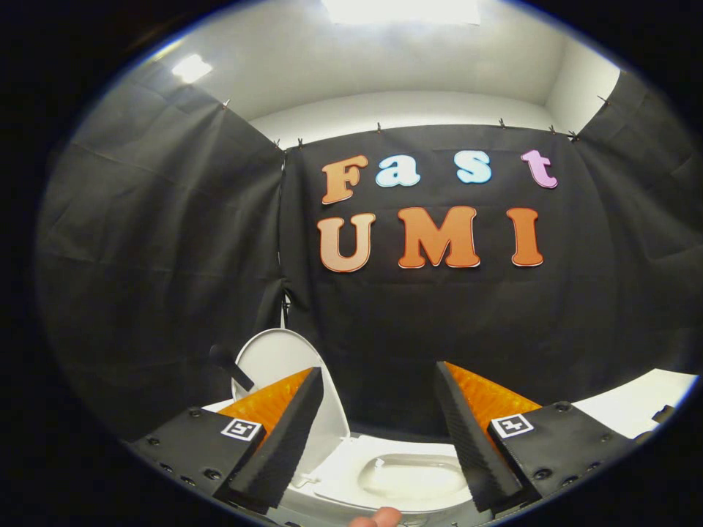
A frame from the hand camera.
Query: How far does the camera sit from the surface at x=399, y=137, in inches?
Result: 50.9 in
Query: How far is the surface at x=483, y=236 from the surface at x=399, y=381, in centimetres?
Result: 101.4 cm
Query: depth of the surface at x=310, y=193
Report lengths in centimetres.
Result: 152.1 cm
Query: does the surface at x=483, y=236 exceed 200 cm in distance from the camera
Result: no
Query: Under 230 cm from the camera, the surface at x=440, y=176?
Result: yes
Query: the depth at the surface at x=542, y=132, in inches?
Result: 34.9 in
